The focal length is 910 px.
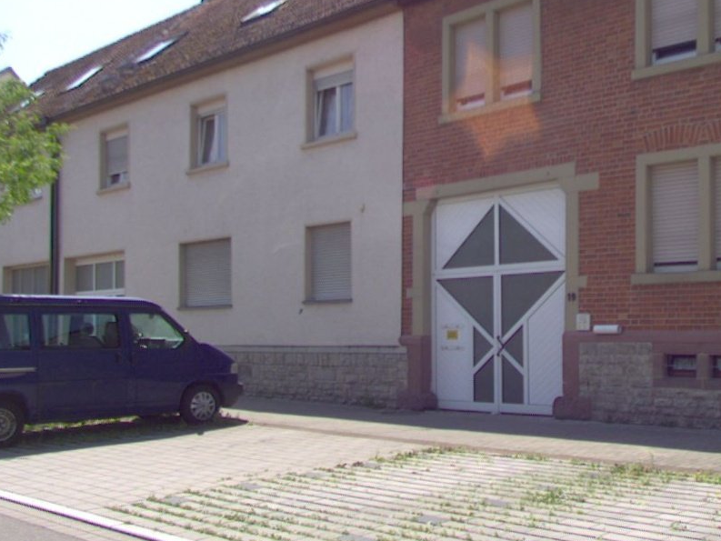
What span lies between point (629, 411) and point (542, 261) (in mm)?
2813

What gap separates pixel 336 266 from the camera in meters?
17.7

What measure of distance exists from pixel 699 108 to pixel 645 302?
107 inches

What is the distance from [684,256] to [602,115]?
2426mm

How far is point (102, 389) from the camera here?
13.0m

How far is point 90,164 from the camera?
24.7m

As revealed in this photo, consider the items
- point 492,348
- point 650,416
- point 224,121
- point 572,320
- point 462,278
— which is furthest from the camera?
point 224,121

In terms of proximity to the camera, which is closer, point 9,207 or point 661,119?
point 661,119

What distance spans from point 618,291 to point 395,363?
15.3 ft

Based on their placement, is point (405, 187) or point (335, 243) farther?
point (335, 243)

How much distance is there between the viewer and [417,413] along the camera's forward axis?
49.5ft

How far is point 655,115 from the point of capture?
41.3 feet

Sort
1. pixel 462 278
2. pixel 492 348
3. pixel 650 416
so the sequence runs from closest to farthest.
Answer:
pixel 650 416, pixel 462 278, pixel 492 348

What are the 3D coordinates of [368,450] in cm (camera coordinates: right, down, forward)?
(10, 209, 1079)

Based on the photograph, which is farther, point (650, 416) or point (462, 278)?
point (462, 278)

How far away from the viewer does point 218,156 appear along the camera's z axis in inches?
829

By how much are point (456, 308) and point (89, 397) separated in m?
6.07

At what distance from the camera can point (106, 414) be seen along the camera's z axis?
13025 millimetres

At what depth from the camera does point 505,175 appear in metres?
14.6

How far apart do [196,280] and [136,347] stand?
7.76 metres

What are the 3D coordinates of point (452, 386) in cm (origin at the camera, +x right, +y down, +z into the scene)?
(159, 195, 1547)

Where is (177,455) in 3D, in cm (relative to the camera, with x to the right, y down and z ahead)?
(-212, 212, 1082)

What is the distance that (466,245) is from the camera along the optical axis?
15316mm
